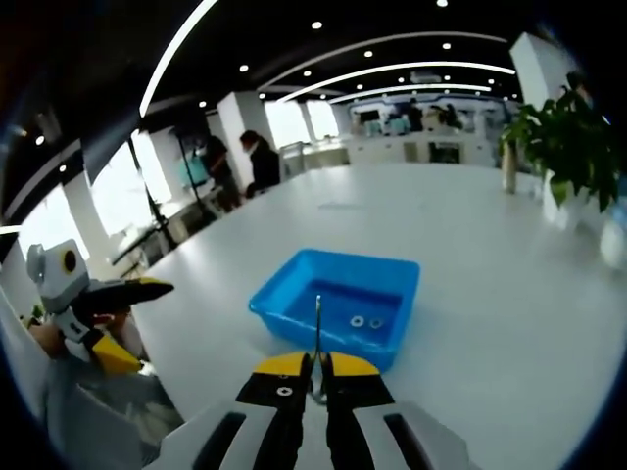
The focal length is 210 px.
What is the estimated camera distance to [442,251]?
301mm

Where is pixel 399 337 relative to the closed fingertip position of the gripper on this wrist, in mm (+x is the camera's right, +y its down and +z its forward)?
(63, 9, 22)

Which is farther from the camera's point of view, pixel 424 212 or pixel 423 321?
pixel 424 212

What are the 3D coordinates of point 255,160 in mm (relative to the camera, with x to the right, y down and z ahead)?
(-539, -800, 1660)

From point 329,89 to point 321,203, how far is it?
18.329ft

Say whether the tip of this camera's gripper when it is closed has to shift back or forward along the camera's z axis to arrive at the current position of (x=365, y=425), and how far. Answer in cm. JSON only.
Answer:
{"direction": "back", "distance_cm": 8.0}

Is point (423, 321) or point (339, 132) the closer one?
point (423, 321)

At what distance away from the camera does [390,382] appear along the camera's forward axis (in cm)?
16.0

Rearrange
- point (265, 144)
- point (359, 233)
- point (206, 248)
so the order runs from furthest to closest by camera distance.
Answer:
point (265, 144) > point (206, 248) > point (359, 233)

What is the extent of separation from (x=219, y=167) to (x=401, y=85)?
195.41 inches

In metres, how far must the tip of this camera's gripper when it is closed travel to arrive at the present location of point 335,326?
0.12

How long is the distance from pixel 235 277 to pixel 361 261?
0.26 m

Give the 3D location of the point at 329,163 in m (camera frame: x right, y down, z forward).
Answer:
(0.226, -1.461, 3.250)

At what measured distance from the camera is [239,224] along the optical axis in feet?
2.19

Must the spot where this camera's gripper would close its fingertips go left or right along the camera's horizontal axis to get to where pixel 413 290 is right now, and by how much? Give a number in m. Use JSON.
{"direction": "right", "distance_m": 0.092}

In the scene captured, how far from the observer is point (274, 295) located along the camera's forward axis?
0.839 feet

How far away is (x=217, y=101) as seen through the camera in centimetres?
298.8

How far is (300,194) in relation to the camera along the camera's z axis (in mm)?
796

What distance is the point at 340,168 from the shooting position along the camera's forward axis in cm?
106.6

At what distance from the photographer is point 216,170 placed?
2112 millimetres

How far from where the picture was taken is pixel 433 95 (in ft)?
10.94

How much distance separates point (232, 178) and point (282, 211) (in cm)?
220.0

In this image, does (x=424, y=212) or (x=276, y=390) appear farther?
(x=424, y=212)

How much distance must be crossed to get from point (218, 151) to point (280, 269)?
2.41 metres

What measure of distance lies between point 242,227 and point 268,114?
471.5 cm

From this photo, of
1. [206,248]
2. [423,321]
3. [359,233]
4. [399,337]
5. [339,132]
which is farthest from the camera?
[339,132]

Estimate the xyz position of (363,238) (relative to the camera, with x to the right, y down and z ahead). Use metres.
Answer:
(0.093, -0.023, 0.395)
